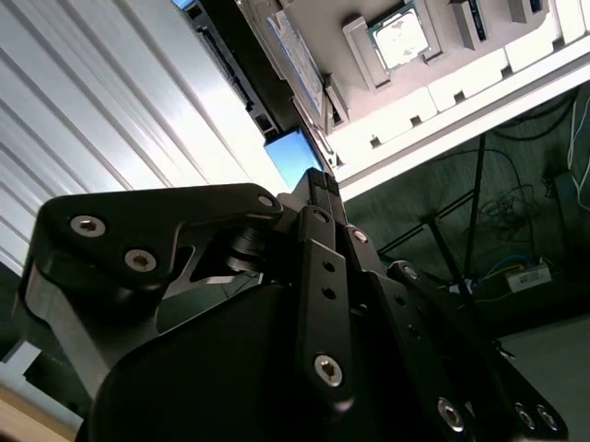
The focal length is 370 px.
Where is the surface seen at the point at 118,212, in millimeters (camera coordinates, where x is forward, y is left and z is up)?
(81, 39, 2)

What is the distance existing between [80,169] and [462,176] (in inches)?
46.51

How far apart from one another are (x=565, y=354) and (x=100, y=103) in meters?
1.831

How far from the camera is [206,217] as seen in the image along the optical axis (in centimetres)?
9.4

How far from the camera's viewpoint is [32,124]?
347mm

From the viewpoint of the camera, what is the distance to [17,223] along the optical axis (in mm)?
413

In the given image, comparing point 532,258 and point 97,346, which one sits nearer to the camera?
point 97,346

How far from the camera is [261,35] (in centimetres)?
15.9

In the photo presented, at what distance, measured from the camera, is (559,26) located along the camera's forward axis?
28.1 centimetres

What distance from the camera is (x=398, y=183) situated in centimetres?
127.2

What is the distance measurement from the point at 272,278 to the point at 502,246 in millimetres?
1517

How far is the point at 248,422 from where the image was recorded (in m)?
0.059

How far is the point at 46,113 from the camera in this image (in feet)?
1.116

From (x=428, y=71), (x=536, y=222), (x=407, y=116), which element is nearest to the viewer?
(x=428, y=71)

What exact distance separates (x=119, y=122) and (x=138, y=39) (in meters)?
0.079

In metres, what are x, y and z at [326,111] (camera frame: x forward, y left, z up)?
(0.240, -0.022, 0.071)

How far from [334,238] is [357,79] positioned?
223 millimetres

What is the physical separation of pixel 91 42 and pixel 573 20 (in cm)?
38.6

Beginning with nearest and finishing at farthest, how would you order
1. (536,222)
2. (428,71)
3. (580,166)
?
1. (428,71)
2. (580,166)
3. (536,222)

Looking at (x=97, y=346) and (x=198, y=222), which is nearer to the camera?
(x=97, y=346)

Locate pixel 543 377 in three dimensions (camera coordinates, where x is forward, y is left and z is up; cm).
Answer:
(143.1, -99.0, -62.7)

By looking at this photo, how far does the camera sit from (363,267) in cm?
11.0

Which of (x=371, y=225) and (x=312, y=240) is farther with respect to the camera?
(x=371, y=225)
